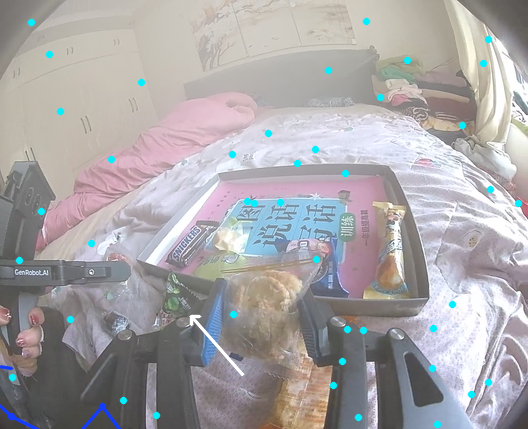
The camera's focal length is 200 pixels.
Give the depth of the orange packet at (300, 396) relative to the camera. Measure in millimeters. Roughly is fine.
92
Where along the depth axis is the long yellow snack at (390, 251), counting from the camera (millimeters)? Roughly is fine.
139
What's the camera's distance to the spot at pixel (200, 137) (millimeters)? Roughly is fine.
754
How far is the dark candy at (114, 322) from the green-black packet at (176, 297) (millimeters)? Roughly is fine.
95
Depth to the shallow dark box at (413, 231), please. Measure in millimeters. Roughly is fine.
155
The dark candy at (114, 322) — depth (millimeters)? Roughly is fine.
160
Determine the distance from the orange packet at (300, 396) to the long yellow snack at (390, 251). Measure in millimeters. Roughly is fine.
125
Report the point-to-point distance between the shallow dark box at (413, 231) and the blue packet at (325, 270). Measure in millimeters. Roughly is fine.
100
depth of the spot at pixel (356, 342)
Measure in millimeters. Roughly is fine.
61
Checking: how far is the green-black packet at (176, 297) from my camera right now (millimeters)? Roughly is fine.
160
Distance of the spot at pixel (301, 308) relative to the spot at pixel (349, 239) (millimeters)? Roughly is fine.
135
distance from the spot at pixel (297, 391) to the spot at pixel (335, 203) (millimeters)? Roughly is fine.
223
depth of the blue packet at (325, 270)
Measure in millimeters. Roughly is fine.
148
